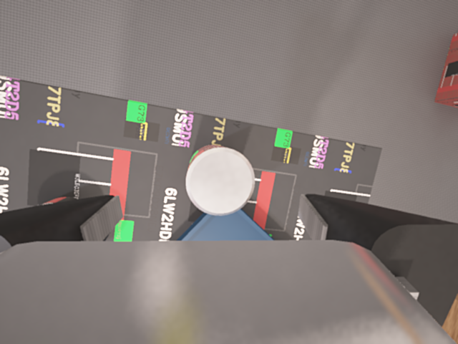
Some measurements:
Measured against the claw, the spot at pixel (173, 171) lies left.
The forward offset of the can at pixel (220, 180) from the gripper's fingertips along the tool axis is 0.108 m.
The lateral correction needed for the spot at pixel (44, 163) is to the left.
For the TCP to aim directly at the spot at pixel (148, 120), the required in-plane correction is 0.106 m to the left and 0.022 m up.
Along the gripper's pointing direction, the spot at pixel (173, 171) lies ahead of the fingertips by 0.205 m.
